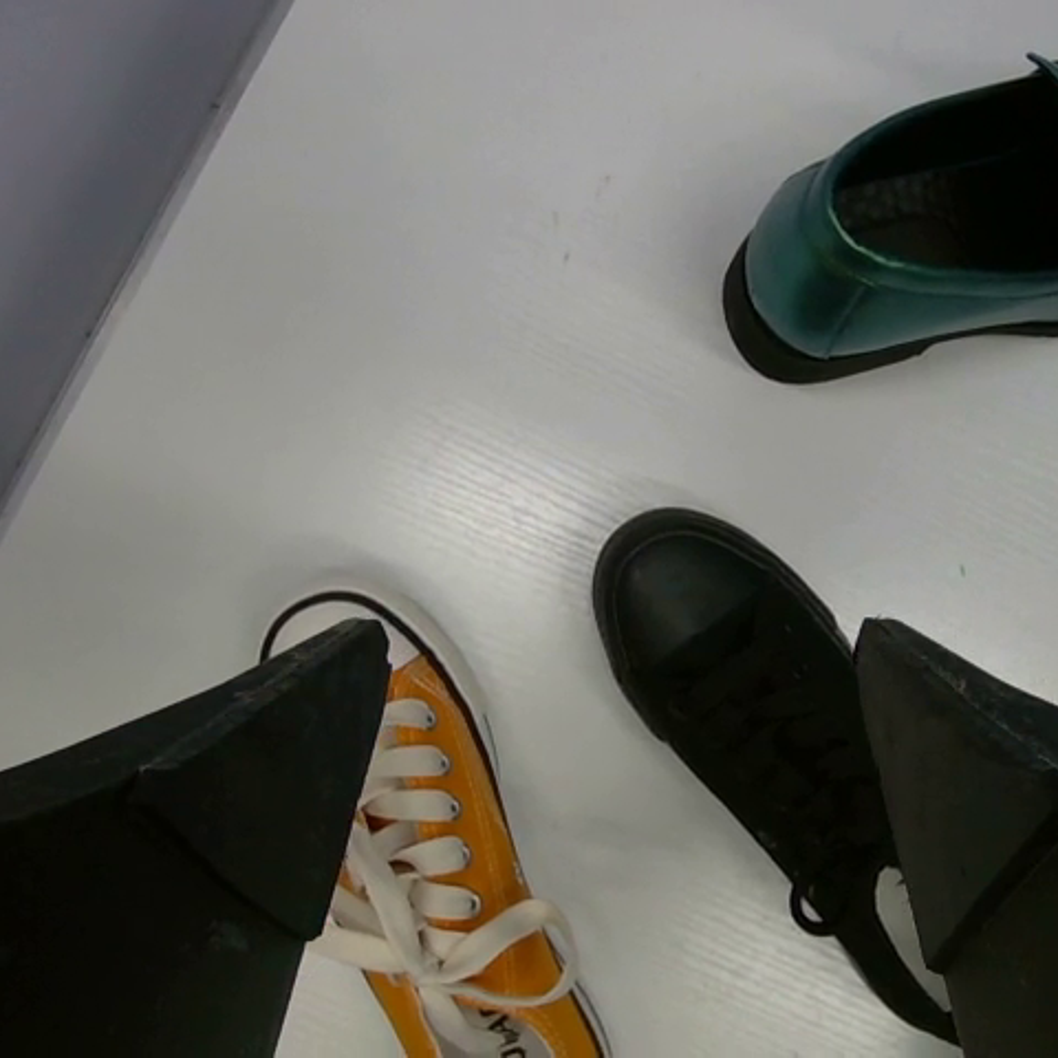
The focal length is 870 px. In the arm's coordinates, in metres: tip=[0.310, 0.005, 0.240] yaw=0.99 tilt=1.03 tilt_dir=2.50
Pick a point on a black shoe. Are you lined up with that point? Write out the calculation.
Black shoe: pixel (728, 655)
Spot straight below the gripper: (589, 650)
Error right in the picture ≈ 0.051 m
Error up in the picture ≈ -0.003 m
Picture right, in the arm's axes = (cos(yaw), sin(yaw)) = (cos(0.99), sin(0.99)) = (0.549, 0.836)
Picture up, in the arm's axes = (-sin(yaw), cos(yaw)) = (-0.836, 0.549)
Move = error right × picture right + error up × picture up = 0.051 × (0.549, 0.836) + (-0.003) × (-0.836, 0.549) = (0.031, 0.041) m
New position = tip + move = (0.310, 0.005) + (0.031, 0.041) = (0.341, 0.046) m
Distance to move = √(0.031² + 0.041²) = 0.051 m
Lined up (within 0.02 m)? 0.051 ≥ 0.02, so no
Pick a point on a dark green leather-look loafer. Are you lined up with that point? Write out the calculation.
Dark green leather-look loafer: pixel (1041, 203)
Spot straight below the gripper: (589, 650)
Error right in the picture ≈ 0.181 m
Error up in the picture ≈ 0.180 m
Picture right, in the arm's axes = (cos(yaw), sin(yaw)) = (cos(0.99), sin(0.99)) = (0.549, 0.836)
Picture up, in the arm's axes = (-sin(yaw), cos(yaw)) = (-0.836, 0.549)
Move = error right × picture right + error up × picture up = 0.181 × (0.549, 0.836) + 0.180 × (-0.836, 0.549) = (-0.051, 0.250) m
New position = tip + move = (0.310, 0.005) + (-0.051, 0.250) = (0.259, 0.255) m
Distance to move = √((-0.051)² + 0.250²) = 0.255 m
Lined up (within 0.02 m)? 0.255 ≥ 0.02, so no
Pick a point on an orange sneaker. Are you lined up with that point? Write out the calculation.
Orange sneaker: pixel (439, 920)
Spot straight below the gripper: (589, 650)
Error right in the picture ≈ -0.053 m
Error up in the picture ≈ -0.092 m
Picture right, in the arm's axes = (cos(yaw), sin(yaw)) = (cos(0.99), sin(0.99)) = (0.549, 0.836)
Picture up, in the arm's axes = (-sin(yaw), cos(yaw)) = (-0.836, 0.549)
Move = error right × picture right + error up × picture up = -0.053 × (0.549, 0.836) + (-0.092) × (-0.836, 0.549) = (0.048, -0.095) m
New position = tip + move = (0.310, 0.005) + (0.048, -0.095) = (0.358, -0.090) m
Distance to move = √(0.048² + (-0.095)²) = 0.106 m
Lined up (within 0.02 m)? 0.106 ≥ 0.02, so no
